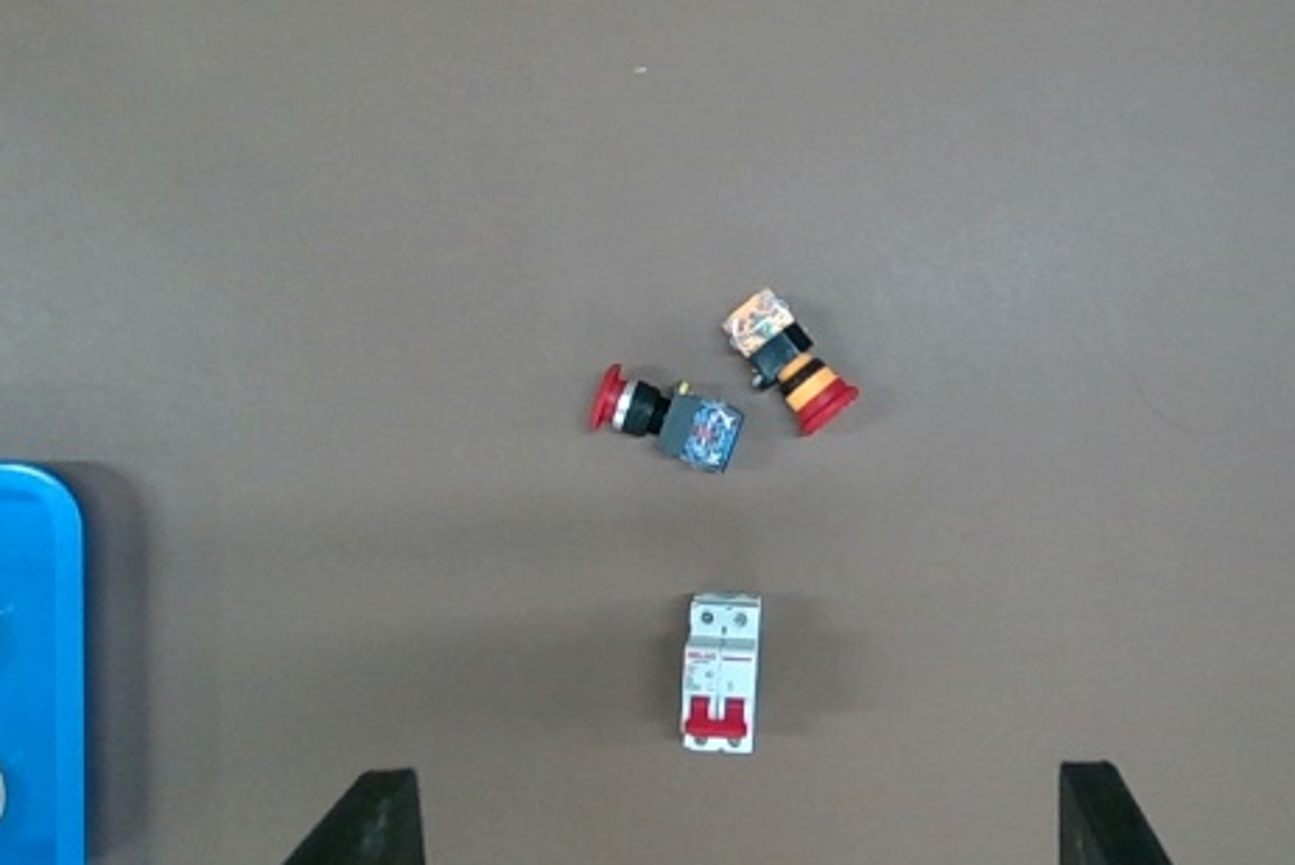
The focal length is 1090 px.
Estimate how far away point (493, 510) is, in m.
0.599
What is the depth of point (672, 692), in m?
0.603
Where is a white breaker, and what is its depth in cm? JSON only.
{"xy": [725, 673], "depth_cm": 53.8}
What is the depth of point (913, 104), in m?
0.598
